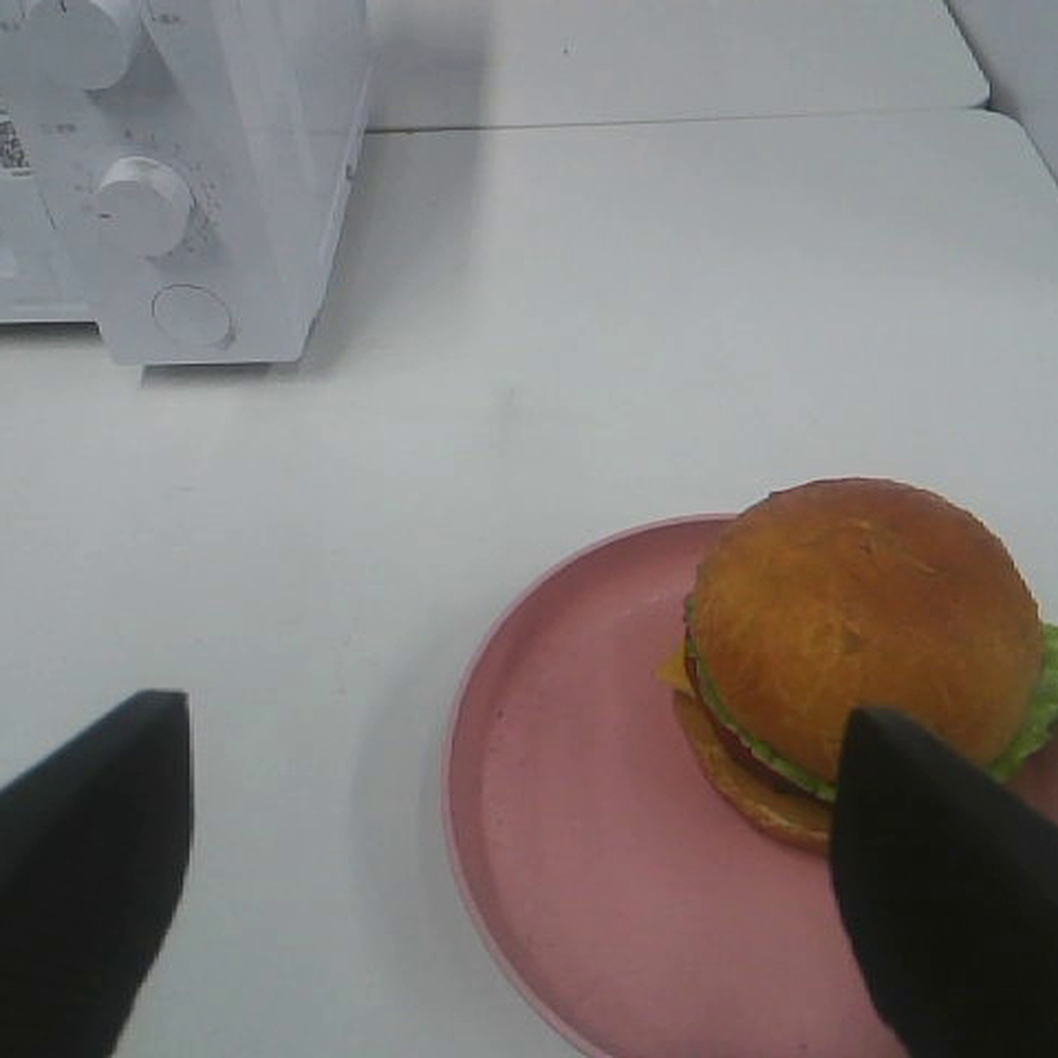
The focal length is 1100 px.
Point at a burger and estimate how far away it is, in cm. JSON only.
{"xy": [849, 594], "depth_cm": 30.3}
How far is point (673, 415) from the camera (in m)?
0.492
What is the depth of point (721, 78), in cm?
69.5
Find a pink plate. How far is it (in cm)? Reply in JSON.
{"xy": [664, 931], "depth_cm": 33.5}
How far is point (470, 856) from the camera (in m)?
0.341
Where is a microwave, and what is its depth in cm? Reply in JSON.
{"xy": [131, 166], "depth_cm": 44.4}
